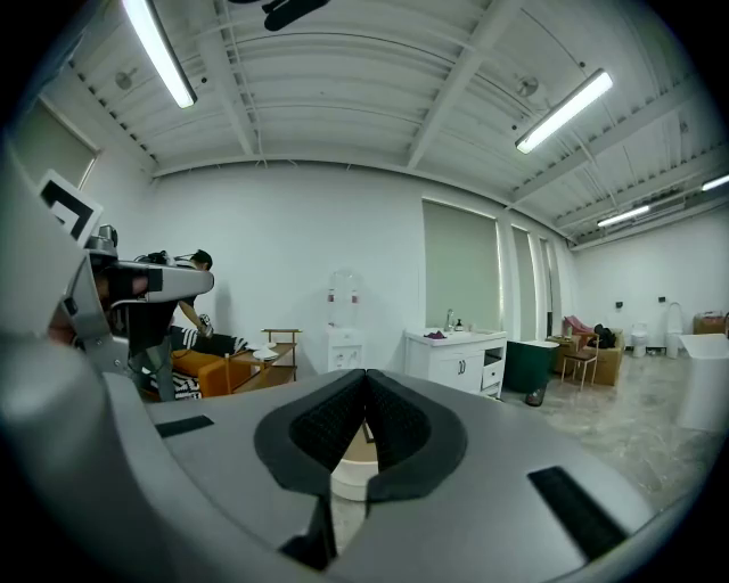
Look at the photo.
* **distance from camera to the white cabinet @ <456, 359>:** 4.3 feet
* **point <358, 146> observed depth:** 5.6 feet
